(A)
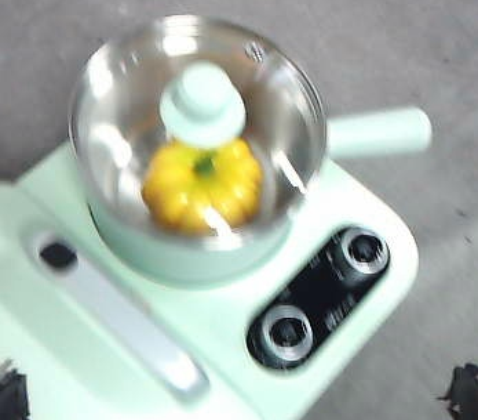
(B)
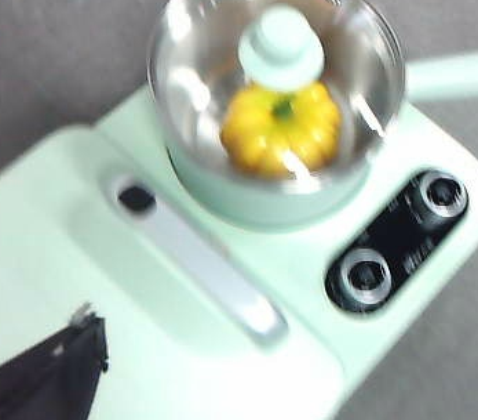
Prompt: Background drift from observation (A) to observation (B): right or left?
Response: right

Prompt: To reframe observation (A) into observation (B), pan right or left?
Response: left

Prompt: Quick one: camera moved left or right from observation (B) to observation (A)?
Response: right

